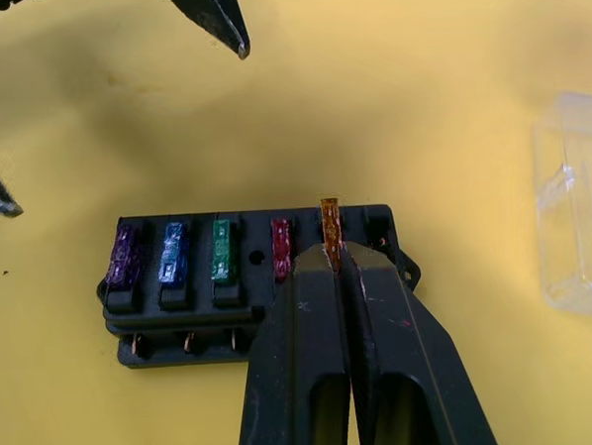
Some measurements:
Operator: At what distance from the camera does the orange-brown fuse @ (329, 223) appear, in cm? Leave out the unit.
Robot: 11.2
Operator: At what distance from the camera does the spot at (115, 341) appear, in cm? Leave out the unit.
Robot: 13.4
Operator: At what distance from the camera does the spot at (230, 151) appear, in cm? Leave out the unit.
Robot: 16.8
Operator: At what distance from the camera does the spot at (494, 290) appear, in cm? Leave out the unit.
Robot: 14.1
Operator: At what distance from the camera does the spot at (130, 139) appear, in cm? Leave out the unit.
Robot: 17.0
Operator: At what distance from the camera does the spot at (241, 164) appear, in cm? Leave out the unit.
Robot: 16.6
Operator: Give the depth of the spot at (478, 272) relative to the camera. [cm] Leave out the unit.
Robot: 14.4
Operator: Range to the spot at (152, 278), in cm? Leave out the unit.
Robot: 12.0
